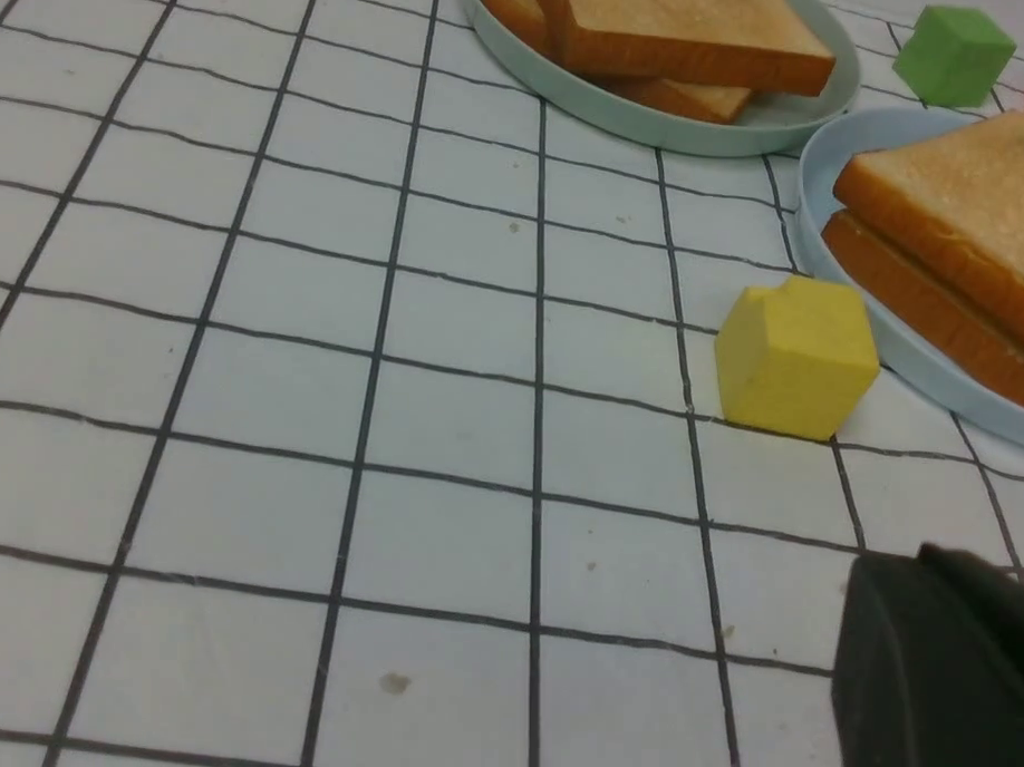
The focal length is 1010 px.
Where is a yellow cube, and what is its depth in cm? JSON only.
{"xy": [797, 355], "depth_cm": 28.3}
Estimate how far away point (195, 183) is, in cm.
31.7
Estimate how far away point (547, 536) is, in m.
0.26
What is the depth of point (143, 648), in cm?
21.2
